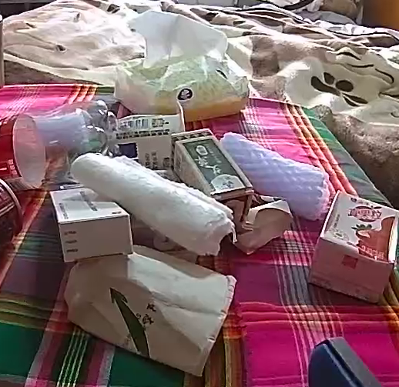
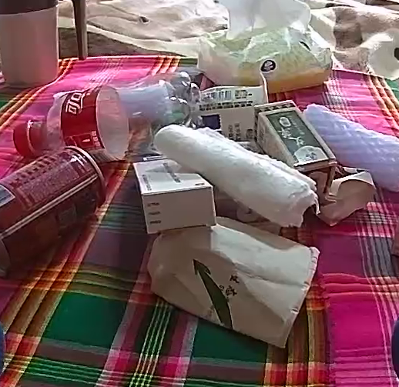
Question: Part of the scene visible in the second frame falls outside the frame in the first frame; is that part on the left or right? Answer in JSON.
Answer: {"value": "left"}

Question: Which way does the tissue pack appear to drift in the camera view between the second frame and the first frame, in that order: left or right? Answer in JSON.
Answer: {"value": "left"}

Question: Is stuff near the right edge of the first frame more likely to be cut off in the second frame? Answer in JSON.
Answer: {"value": "yes"}

